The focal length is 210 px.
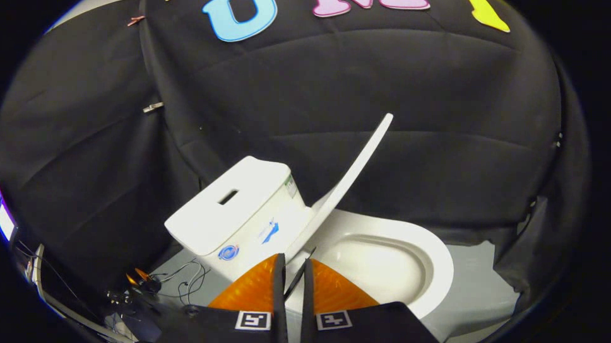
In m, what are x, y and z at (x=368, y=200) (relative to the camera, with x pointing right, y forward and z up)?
(0.263, 0.830, -0.136)

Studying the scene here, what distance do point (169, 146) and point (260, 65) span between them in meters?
0.811

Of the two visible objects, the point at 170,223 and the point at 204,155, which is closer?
the point at 170,223

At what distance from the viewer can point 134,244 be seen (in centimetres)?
85.6

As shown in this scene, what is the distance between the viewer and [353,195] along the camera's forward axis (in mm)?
852

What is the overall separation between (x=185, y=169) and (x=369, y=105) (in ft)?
3.801

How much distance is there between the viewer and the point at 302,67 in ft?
2.037

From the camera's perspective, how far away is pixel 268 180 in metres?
0.544

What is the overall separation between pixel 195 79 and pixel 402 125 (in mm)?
953

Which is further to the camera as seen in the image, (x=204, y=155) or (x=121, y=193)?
(x=204, y=155)

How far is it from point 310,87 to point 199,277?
54.10 inches

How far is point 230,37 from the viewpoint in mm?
633

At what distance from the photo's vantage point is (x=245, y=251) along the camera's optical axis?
0.441 metres

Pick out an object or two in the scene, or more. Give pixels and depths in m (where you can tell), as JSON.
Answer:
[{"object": "lit screen", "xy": [3, 216]}, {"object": "tank", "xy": [238, 204], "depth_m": 0.470}, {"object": "seat ring", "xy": [431, 255]}]

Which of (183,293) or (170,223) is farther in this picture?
(183,293)

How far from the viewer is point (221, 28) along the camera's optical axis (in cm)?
61.2

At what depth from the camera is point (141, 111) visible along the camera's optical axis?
831mm

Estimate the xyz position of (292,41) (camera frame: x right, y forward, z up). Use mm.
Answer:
(-37, 570, 509)
